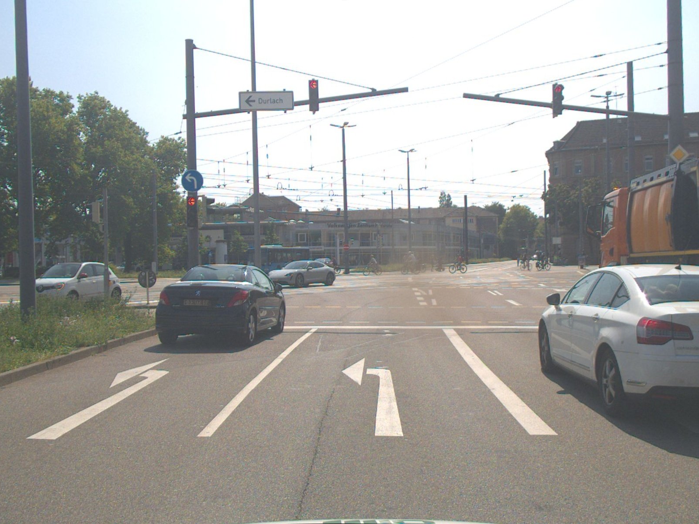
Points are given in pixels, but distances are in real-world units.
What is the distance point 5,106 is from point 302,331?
215ft

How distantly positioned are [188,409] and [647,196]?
10186mm

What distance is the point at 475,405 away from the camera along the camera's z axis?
748 centimetres

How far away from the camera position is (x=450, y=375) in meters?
9.51

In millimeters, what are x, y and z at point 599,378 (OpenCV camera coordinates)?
(2655, 1181, 7534)

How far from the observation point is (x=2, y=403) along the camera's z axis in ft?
24.3

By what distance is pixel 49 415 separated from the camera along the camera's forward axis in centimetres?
683

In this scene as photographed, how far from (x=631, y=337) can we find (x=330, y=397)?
3178mm

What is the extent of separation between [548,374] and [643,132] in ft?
98.7

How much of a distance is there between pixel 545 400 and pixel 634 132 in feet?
98.0

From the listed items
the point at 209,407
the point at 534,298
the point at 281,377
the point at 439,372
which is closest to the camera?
the point at 209,407

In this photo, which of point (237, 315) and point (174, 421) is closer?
point (174, 421)

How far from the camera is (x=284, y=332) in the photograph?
15.0m

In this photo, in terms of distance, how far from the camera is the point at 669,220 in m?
12.2

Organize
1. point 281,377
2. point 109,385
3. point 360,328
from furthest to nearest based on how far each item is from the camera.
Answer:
1. point 360,328
2. point 281,377
3. point 109,385

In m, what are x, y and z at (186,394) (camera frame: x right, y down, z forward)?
(-1.84, 1.42, 7.94)

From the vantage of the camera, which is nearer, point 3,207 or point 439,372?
point 439,372

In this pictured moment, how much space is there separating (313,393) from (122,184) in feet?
243

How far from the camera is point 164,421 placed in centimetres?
667

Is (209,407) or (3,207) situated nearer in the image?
(209,407)

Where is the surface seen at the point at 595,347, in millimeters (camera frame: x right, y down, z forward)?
(2632, 878, 7595)

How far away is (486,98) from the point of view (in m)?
20.0

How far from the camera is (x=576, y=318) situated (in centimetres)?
835
